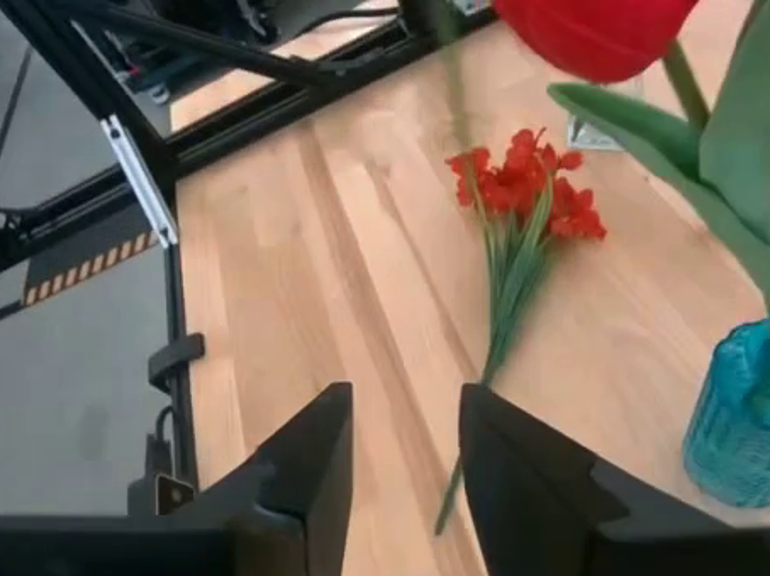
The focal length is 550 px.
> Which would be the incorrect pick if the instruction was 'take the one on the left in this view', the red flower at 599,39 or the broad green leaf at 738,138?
The broad green leaf.
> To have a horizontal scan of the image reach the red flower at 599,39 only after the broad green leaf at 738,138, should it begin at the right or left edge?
Right.
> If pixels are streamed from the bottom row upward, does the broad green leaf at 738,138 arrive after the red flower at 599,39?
No.
